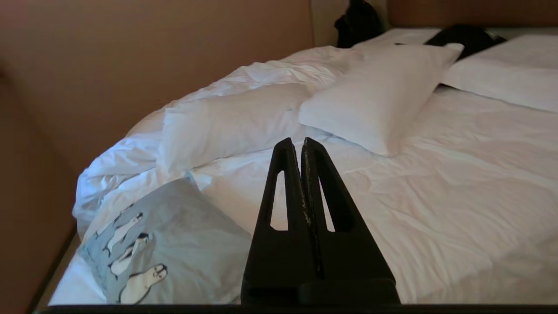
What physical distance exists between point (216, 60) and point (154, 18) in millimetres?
574

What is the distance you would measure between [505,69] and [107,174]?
1.674 m

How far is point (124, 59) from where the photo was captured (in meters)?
2.329

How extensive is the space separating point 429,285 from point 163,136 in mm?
1152

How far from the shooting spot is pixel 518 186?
0.671 m

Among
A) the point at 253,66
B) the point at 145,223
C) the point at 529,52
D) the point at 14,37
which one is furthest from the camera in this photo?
the point at 14,37

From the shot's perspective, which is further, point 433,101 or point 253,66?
point 253,66

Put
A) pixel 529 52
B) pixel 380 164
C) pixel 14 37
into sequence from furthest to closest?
pixel 14 37 → pixel 529 52 → pixel 380 164

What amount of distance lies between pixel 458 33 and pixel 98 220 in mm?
1956

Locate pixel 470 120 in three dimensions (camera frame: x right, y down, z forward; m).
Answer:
(0.658, -0.129, 0.967)

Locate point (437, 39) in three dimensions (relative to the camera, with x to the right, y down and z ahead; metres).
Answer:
(0.863, -0.647, 1.526)

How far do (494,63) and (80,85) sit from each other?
2.754 meters

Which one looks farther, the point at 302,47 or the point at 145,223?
the point at 302,47

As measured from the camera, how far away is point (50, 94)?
89.28 inches

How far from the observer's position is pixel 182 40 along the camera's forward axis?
2.408 meters

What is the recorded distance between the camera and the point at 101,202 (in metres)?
1.288

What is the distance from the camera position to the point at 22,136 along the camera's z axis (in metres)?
2.130

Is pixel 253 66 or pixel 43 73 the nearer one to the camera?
pixel 253 66

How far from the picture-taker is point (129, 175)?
4.319 feet

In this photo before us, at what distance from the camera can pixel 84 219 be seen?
4.450 feet

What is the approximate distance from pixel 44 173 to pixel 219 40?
1.778m

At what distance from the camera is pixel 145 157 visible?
4.376ft

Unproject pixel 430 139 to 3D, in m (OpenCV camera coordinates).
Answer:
(0.501, -0.060, 0.931)
